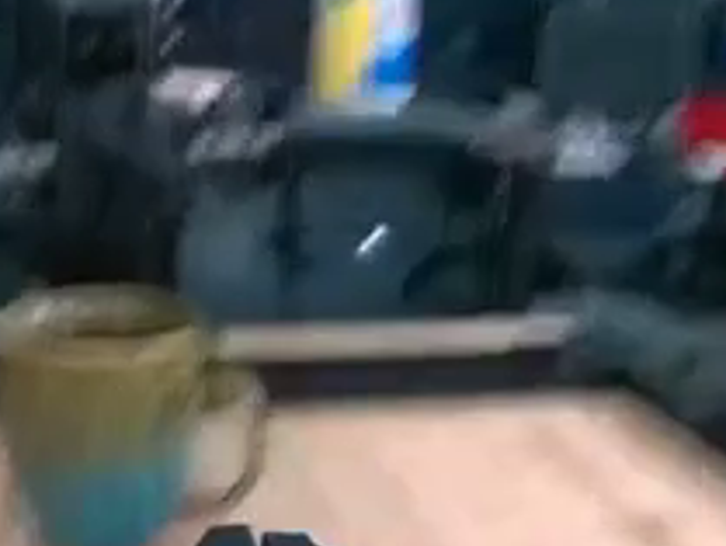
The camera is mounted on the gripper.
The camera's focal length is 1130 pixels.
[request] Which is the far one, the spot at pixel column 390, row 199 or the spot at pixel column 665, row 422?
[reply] spot at pixel column 390, row 199
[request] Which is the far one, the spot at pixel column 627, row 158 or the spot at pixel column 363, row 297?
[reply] spot at pixel column 363, row 297
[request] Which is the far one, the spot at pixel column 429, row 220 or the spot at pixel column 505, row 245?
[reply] spot at pixel column 429, row 220
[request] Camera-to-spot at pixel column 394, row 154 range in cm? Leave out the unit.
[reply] 139
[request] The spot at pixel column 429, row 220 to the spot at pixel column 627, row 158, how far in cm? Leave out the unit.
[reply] 102
